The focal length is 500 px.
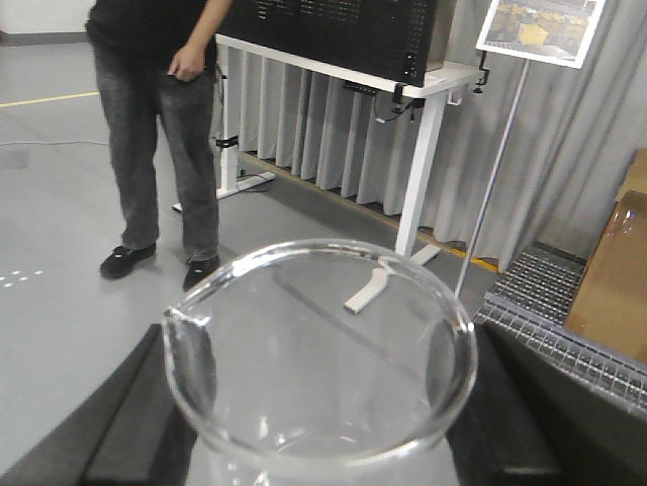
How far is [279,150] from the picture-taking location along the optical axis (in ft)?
9.583

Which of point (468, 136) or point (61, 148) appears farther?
point (61, 148)

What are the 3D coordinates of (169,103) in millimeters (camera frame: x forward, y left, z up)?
(1531, 465, 376)

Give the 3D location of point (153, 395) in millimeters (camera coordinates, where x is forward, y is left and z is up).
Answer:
(92, 31, -31)

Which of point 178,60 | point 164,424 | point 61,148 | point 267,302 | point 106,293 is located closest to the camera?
point 164,424

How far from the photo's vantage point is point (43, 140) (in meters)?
2.971

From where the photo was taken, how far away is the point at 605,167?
1.976 metres

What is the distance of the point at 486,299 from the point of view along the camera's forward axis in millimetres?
1718

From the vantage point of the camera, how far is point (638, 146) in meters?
1.880

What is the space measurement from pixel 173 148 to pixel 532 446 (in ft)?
5.446

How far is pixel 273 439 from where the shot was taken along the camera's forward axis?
4.27 inches

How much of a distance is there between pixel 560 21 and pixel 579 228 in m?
1.020

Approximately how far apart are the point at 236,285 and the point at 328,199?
8.450 ft

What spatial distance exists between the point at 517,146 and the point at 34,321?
1.893 metres

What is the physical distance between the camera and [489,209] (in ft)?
7.207

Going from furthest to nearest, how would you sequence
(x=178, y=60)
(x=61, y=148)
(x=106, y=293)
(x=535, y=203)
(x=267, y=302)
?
(x=61, y=148) > (x=535, y=203) > (x=106, y=293) > (x=178, y=60) > (x=267, y=302)

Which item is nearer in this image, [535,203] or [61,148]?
[535,203]

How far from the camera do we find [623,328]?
1474mm

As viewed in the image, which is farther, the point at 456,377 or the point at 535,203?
the point at 535,203

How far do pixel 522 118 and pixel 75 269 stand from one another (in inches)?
72.31

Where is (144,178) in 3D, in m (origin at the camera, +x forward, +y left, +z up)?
(1.791, 0.634, 0.172)

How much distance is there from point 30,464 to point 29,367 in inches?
66.02

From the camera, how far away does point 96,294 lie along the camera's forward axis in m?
1.808
